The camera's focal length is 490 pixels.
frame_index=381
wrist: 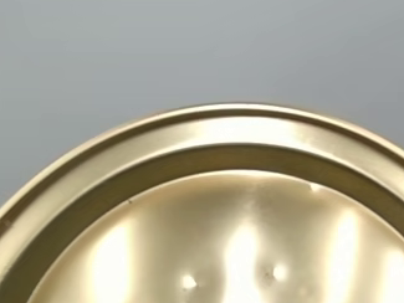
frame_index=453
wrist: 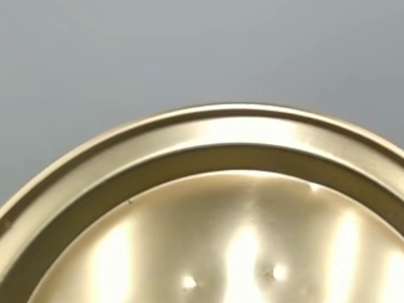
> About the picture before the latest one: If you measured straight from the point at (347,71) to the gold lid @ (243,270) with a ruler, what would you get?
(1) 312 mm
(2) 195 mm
1
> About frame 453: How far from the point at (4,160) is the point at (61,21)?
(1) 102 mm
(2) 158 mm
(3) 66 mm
2
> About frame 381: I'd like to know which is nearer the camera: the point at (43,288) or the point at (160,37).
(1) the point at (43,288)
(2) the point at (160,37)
1
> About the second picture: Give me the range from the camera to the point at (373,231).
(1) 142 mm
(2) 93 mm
1
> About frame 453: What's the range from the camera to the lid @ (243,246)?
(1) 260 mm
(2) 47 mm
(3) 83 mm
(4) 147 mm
4
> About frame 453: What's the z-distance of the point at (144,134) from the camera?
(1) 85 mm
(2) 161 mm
2
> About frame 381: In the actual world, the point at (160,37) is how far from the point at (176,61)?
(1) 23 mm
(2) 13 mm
1
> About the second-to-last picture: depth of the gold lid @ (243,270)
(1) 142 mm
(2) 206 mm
1
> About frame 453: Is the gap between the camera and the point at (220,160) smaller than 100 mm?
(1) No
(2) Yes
1
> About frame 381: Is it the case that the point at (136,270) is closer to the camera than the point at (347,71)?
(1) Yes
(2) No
1
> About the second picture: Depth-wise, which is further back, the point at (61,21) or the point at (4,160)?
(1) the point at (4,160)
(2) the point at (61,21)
1
